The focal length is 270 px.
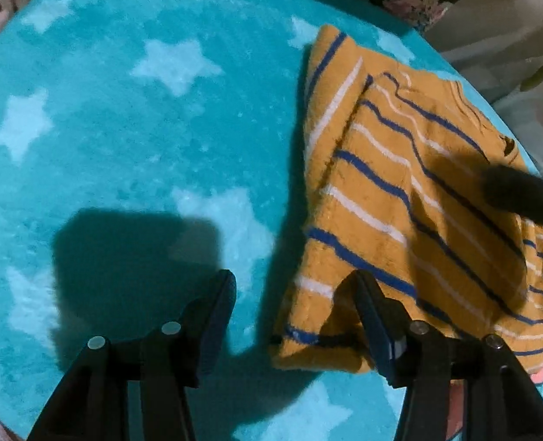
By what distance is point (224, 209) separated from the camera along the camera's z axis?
13.5 centimetres

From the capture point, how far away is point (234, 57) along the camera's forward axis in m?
0.155

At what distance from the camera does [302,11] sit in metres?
0.183

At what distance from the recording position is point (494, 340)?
0.059m

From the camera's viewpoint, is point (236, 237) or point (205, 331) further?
point (236, 237)

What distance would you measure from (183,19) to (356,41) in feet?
0.502

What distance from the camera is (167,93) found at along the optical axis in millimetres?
138

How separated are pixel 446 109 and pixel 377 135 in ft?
0.257

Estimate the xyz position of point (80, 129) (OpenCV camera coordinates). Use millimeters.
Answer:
(-112, -50, 119)

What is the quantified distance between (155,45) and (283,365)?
0.659 feet

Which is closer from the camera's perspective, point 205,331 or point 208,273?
point 205,331

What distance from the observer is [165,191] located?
0.128 m

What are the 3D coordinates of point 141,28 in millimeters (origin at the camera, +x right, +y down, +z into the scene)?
(-98, -135, 139)

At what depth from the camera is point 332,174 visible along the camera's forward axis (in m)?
0.123

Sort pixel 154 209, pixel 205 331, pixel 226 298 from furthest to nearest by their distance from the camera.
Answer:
pixel 154 209 → pixel 226 298 → pixel 205 331

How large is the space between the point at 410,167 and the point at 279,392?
148mm

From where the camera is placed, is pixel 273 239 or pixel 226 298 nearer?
pixel 226 298

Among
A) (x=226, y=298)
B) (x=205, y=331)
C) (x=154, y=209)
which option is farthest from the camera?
(x=154, y=209)

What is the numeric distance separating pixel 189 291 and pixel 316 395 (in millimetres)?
93

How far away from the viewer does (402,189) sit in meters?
0.133

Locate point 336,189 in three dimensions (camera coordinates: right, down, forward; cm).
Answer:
(3.0, -1.4, 11.9)

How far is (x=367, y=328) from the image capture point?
90mm

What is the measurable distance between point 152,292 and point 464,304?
188 mm
